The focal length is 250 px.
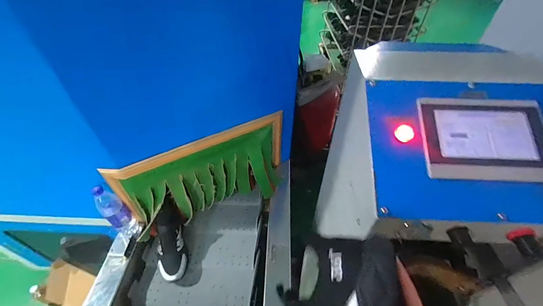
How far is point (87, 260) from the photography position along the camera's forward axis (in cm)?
130.7

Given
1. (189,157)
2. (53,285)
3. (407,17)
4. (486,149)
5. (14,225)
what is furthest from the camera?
(407,17)

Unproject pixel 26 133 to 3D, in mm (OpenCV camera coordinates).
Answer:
(-999, -80, 1037)

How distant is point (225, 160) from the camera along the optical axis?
3.044ft

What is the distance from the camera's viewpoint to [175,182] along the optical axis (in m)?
0.86

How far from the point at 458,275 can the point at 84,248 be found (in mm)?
1578

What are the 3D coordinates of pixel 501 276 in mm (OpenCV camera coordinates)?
(540, 288, 596)

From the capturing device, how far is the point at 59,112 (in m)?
1.09

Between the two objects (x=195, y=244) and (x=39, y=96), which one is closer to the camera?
(x=195, y=244)

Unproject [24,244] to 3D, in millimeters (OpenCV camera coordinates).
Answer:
(-1114, 410, 1146)

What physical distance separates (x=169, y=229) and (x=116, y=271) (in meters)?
0.20

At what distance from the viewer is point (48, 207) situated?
1158 mm

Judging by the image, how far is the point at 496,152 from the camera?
0.42 meters

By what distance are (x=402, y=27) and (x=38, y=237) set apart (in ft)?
9.51

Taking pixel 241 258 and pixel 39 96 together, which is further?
pixel 39 96

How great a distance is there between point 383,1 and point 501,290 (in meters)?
2.13

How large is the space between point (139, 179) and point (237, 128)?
1.169ft

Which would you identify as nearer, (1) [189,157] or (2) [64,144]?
(1) [189,157]

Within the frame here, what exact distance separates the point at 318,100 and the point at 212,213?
1010mm

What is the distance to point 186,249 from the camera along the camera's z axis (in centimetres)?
89.8

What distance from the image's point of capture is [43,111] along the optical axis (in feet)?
3.46

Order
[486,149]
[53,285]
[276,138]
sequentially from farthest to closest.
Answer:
[53,285] → [276,138] → [486,149]

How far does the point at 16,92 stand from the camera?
964 millimetres
